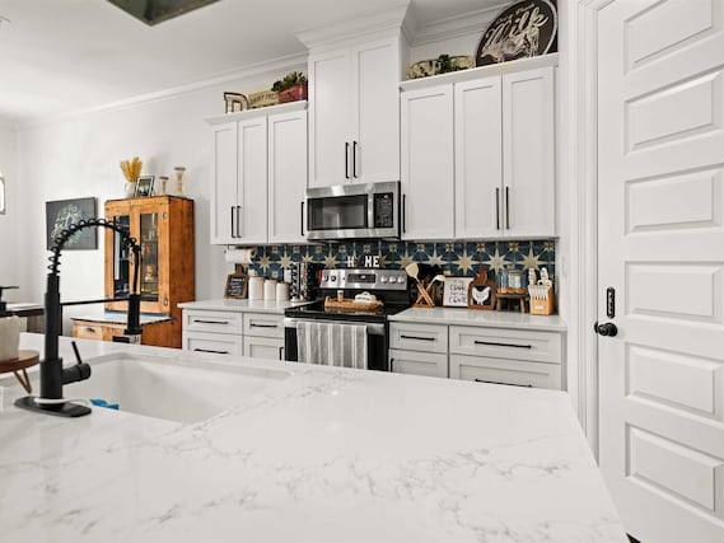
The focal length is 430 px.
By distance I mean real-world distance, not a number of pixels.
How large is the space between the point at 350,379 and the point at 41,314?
464 cm

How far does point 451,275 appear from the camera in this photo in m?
3.01

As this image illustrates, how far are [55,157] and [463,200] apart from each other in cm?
478

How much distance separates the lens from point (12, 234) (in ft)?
16.7

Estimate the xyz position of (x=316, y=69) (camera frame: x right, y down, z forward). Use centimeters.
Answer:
(-33, -147, 309)

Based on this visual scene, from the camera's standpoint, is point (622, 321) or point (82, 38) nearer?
point (622, 321)

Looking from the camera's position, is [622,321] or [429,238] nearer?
[622,321]

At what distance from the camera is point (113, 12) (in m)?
2.88

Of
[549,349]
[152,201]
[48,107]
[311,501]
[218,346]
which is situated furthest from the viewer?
[48,107]

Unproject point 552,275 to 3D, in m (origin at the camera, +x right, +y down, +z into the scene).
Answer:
(1.23, 0.02, 2.73)

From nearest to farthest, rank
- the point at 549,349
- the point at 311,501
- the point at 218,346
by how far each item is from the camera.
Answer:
the point at 311,501 → the point at 549,349 → the point at 218,346

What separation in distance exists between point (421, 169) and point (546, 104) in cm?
81

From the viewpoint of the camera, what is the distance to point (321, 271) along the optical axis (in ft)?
11.2

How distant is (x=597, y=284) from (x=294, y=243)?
2107 mm

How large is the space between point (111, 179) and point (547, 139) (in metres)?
4.28

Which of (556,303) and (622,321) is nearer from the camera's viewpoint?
(622,321)

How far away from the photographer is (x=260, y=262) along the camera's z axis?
375 centimetres

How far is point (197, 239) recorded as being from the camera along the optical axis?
4028mm

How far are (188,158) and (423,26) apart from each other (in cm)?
245

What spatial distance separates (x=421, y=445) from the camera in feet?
2.49

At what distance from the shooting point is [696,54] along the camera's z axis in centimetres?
152

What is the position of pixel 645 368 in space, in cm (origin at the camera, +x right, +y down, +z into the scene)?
(116, 39, 172)

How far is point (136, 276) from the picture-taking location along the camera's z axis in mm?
1209
